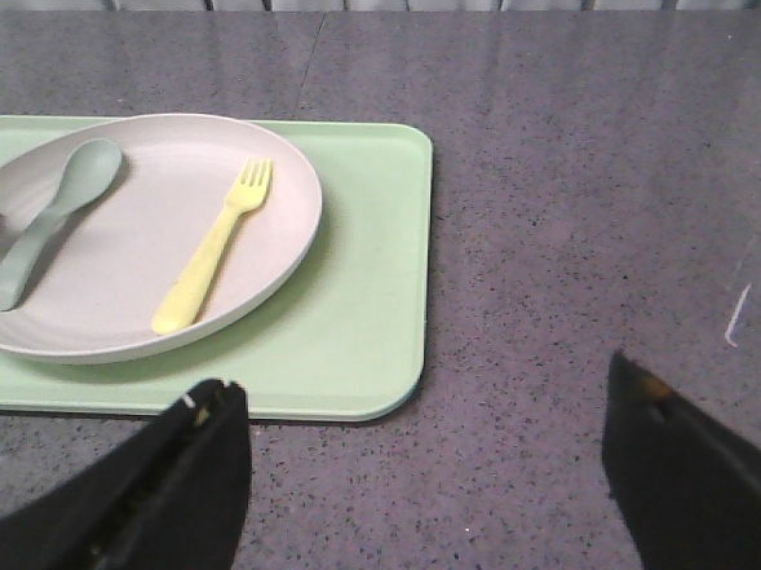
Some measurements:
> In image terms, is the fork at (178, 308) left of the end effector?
Yep
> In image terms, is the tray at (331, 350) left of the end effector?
Yep
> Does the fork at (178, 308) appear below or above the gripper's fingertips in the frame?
Above
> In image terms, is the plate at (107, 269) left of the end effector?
Yep
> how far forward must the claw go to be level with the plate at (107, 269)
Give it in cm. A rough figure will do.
Roughly 26 cm
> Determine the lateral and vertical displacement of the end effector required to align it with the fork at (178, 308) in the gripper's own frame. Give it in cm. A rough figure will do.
Left: 14 cm, down: 9 cm
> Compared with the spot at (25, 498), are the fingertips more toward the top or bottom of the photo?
Top
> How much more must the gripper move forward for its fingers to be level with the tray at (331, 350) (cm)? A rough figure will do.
Roughly 21 cm
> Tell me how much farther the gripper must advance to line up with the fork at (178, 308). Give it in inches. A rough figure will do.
Roughly 9 in
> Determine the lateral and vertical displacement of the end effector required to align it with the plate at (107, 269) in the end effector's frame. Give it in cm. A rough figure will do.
Left: 19 cm, down: 8 cm
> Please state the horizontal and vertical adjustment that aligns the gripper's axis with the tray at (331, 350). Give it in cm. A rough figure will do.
Left: 5 cm, down: 11 cm
